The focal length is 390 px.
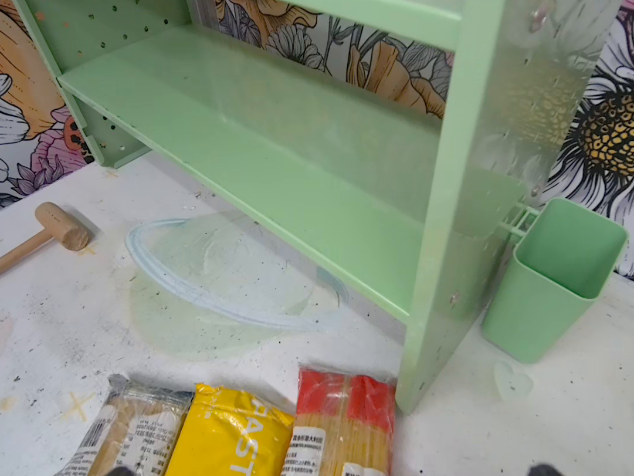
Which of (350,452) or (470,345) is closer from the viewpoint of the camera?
(350,452)

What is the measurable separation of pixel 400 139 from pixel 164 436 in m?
0.297

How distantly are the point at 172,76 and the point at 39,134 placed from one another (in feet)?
0.880

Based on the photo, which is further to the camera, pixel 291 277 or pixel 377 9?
pixel 291 277

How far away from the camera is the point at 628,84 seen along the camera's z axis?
337 mm

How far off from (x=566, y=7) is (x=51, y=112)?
64.3cm

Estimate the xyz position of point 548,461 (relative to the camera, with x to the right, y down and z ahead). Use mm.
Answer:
(178, 160, 286)

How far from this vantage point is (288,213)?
298mm

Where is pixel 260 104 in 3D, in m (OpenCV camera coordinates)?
(-0.056, -0.125, 0.409)

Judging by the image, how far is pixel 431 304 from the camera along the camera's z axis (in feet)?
0.685

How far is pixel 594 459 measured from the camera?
0.285 m

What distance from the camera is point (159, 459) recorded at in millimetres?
281

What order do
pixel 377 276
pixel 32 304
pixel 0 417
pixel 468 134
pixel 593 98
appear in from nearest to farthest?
pixel 468 134 → pixel 377 276 → pixel 0 417 → pixel 593 98 → pixel 32 304

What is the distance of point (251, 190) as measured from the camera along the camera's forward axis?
0.319m

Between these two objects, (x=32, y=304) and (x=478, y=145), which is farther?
(x=32, y=304)

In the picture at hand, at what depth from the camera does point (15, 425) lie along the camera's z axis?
1.083 feet

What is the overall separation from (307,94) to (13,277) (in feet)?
1.218

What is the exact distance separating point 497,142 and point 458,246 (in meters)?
0.051

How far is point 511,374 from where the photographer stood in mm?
334

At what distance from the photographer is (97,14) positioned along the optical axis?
0.491 m

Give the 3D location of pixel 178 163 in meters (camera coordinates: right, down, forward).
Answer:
(-0.122, -0.060, 0.356)

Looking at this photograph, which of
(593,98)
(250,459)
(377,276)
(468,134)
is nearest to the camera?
(468,134)

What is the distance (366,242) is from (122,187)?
40.3cm
